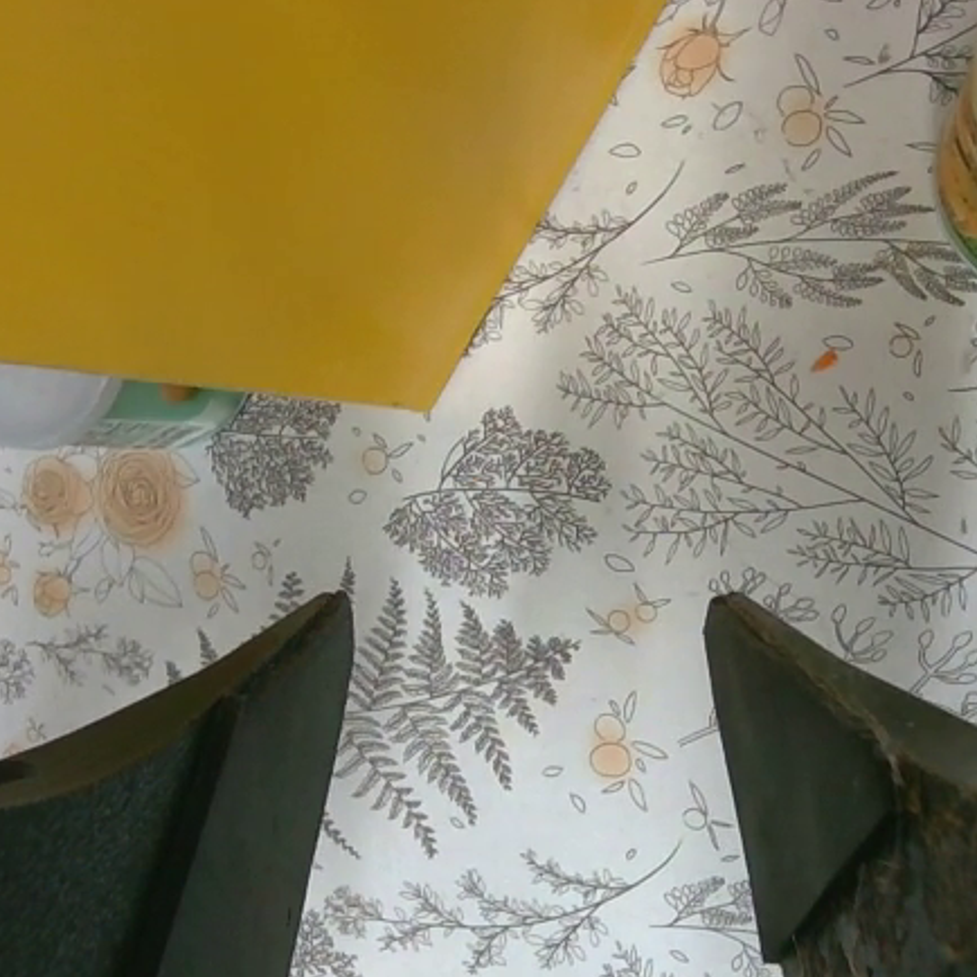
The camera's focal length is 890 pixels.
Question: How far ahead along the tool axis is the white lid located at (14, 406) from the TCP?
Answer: I'd say 9.9 centimetres.

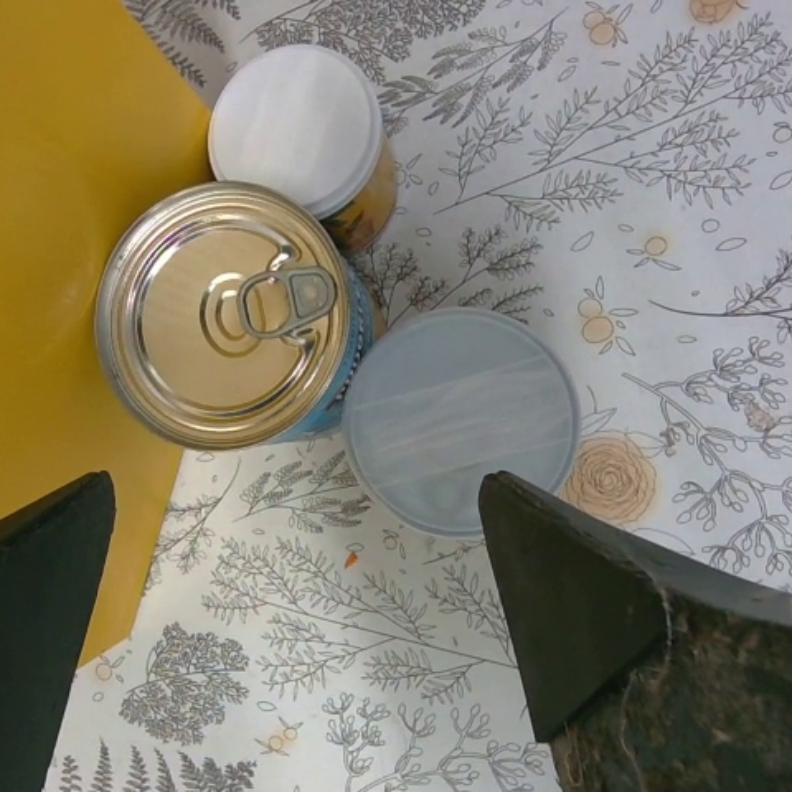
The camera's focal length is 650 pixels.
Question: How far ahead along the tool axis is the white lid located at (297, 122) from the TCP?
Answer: I'd say 14.9 centimetres.

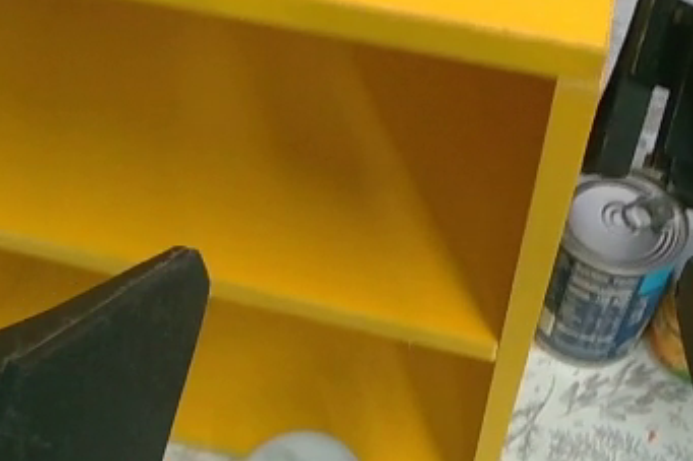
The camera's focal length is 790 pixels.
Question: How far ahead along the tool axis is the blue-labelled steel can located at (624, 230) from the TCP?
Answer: I'd say 19.5 centimetres.

